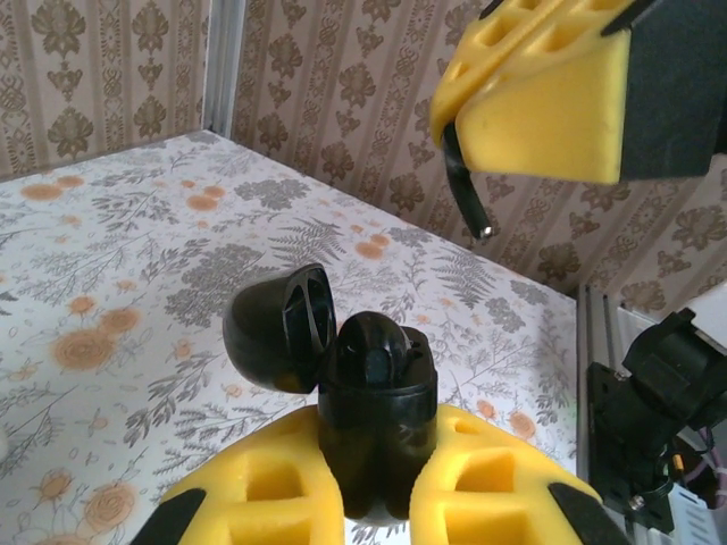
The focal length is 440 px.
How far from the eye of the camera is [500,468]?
2.74 inches

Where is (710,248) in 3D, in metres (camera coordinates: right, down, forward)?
(0.497, -0.036, 0.634)

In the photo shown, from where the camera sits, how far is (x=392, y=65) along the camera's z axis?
0.70m

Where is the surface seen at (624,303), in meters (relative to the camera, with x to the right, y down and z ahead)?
(0.418, 0.050, 0.715)

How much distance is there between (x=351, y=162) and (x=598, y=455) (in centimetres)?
58.6

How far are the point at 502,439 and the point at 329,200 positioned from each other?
0.67 meters

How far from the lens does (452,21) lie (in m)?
0.64

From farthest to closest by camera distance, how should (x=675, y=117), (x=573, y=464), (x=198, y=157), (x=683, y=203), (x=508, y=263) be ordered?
(x=508, y=263)
(x=198, y=157)
(x=683, y=203)
(x=573, y=464)
(x=675, y=117)

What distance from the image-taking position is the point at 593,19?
9.6 centimetres

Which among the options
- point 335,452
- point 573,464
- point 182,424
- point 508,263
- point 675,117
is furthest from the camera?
point 508,263

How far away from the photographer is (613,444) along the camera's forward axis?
0.44 meters

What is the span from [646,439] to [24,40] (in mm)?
805

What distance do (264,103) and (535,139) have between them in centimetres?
80.2

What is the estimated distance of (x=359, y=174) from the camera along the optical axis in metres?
0.80

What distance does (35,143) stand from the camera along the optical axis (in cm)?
57.5

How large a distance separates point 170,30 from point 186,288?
1.549 feet

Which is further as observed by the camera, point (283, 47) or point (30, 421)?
point (283, 47)

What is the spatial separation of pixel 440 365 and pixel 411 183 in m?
0.39

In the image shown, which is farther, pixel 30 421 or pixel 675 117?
pixel 30 421

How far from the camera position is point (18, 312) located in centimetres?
38.0

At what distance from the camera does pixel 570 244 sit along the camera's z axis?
70.8 centimetres

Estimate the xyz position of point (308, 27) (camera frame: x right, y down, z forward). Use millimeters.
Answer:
(-97, -403, 722)

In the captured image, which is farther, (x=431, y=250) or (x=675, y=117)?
(x=431, y=250)
